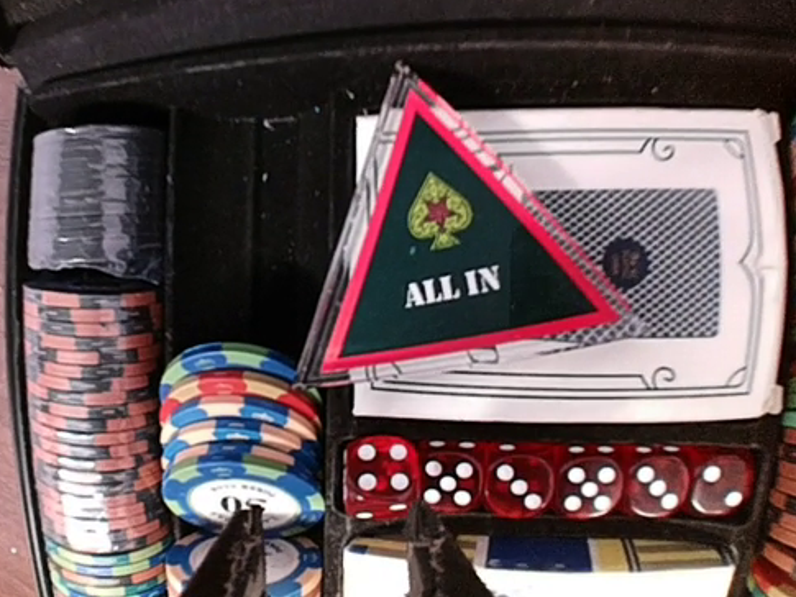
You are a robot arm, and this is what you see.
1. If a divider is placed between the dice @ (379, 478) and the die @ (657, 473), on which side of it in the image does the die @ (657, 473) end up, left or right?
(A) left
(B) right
B
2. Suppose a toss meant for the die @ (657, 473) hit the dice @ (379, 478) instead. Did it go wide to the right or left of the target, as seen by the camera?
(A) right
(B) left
B
